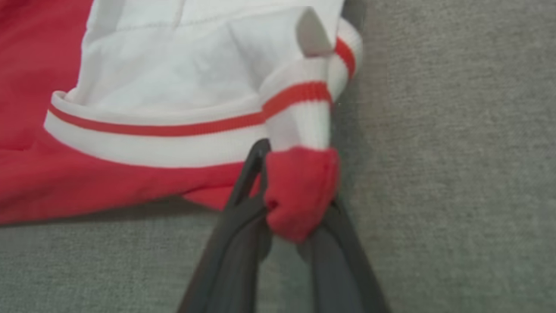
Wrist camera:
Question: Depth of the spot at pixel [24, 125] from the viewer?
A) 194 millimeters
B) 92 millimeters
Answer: A

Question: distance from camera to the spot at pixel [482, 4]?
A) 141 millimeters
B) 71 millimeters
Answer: A

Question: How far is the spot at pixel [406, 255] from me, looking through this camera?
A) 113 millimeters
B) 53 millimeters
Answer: A

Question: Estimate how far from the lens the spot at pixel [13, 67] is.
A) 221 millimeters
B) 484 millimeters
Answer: A

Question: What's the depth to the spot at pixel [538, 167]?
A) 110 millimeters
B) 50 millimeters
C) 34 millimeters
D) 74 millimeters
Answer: A

